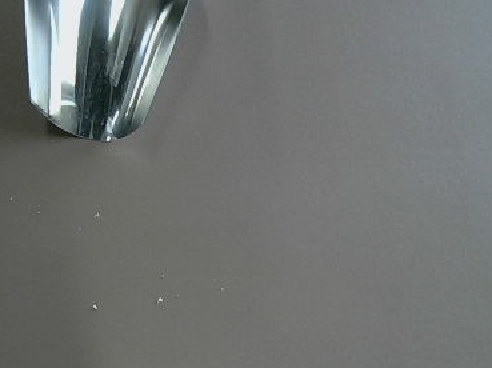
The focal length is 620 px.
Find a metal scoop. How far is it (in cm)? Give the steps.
Pixel: (107, 7)
Edges: (24, 8), (187, 8)
Size in the image = 187 − 24 = 163 px
Actual size ≈ 9.2 cm
Depth = focal length × actual size ÷ size in the image = 620 × 9.2 ÷ 163 = 35.0 cm
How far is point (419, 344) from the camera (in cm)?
37.6
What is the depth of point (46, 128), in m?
0.377
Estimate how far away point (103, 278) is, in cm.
37.3
